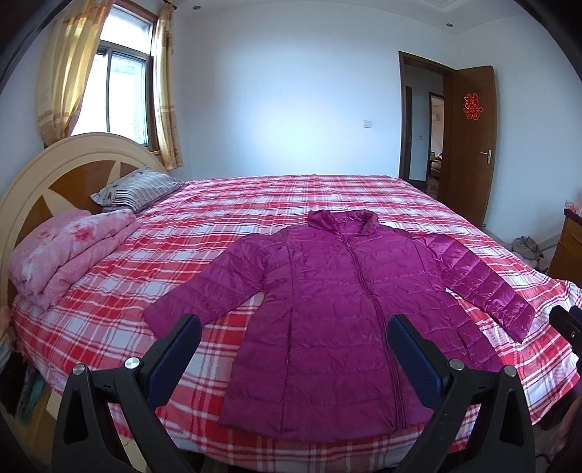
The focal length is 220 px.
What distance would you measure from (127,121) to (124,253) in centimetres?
145.6

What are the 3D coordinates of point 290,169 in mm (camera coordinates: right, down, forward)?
(-42, -779, 2078)

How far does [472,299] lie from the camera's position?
326 mm

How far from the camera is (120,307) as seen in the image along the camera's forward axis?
1.224 feet

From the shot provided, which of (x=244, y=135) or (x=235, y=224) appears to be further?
(x=244, y=135)

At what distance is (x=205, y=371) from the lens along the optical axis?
0.269m

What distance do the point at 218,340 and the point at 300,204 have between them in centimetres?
65.7

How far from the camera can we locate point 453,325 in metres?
0.285

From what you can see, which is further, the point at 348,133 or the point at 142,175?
the point at 348,133

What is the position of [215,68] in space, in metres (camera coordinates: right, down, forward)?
(-0.782, -1.779, 1.571)

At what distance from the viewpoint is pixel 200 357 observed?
0.291m

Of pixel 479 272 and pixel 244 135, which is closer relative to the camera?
pixel 479 272

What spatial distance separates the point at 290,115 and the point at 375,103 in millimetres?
841

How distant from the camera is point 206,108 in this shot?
5.825 feet

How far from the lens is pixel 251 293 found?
0.427 metres

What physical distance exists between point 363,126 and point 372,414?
223.0 centimetres

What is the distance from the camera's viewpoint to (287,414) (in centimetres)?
20.9

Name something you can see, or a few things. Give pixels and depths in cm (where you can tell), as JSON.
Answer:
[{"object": "folded pink quilt", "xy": [69, 247]}, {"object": "wooden cabinet", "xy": [567, 247]}, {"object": "open wooden door", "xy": [469, 142]}, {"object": "red plaid bed", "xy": [255, 204], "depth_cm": 90.0}, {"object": "round headboard", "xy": [47, 175]}, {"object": "magenta quilted jacket", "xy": [338, 302], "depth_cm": 36.8}]
